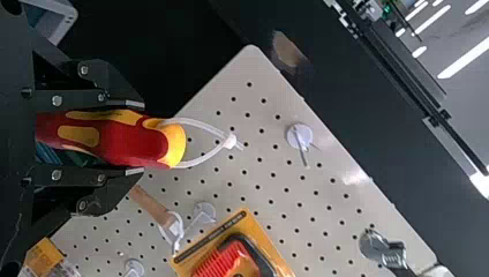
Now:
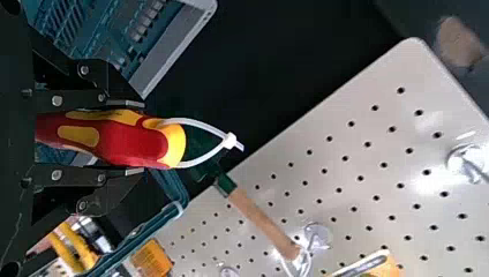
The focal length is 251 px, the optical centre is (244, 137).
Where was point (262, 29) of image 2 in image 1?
[144, 38]
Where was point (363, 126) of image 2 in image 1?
[227, 114]
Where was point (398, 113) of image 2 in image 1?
[250, 102]
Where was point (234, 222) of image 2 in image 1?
[133, 212]
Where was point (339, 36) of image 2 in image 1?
[206, 44]
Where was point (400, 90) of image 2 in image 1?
[249, 84]
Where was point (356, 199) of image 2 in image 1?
[230, 175]
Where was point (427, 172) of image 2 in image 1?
[275, 146]
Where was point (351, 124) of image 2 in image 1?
[218, 113]
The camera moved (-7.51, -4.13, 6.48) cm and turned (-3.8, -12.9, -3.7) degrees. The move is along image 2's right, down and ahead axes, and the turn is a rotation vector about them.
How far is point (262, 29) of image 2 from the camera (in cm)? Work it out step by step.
Same point in image 1: (144, 38)
Lens distortion: small
Corrected for the turn = (144, 38) rotated by (3.8, 12.9, 3.7) degrees = (210, 20)
Shift in x = 210 − 262 = -52 px
Pixels from centre = 210 − 244 = -34 px
Depth = (focal length × move right − pixels from centre × move ahead) / shift = (251 × (-7.51) − (-34) × 6.48) / (-52) = (-1885.01 − (-220.32)) / (-52) = -1664.69 / (-52) = 32.0 cm
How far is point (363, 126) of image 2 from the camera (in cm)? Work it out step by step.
Same point in image 1: (227, 114)
Lens distortion: small
Corrected for the turn = (227, 114) rotated by (3.8, 12.9, 3.7) degrees = (286, 97)
Shift in x = 286 − 363 = -77 px
Pixels from centre = 286 − 244 = 42 px
Depth = (focal length × move right − pixels from centre × move ahead) / shift = (251 × (-7.51) − 42 × 6.48) / (-77) = (-1885.01 − 272.16) / (-77) = -2157.17 / (-77) = 28.0 cm
